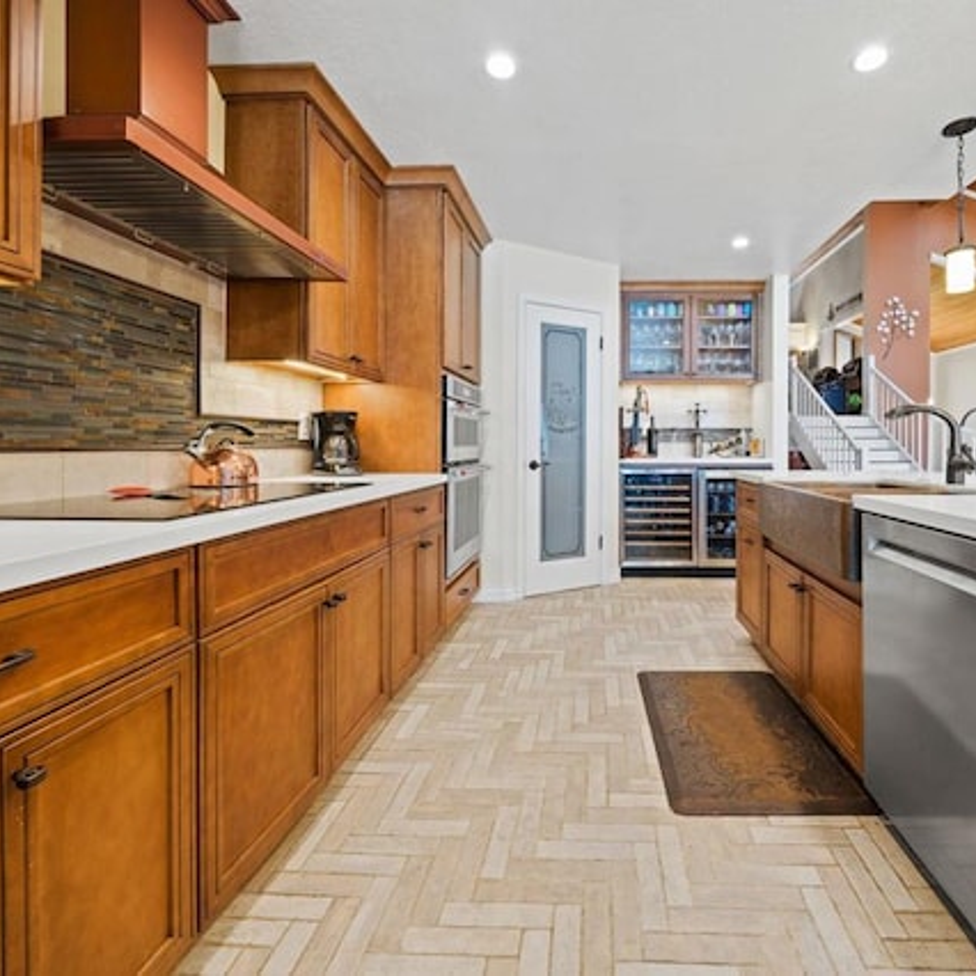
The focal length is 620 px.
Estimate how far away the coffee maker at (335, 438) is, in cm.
307.2
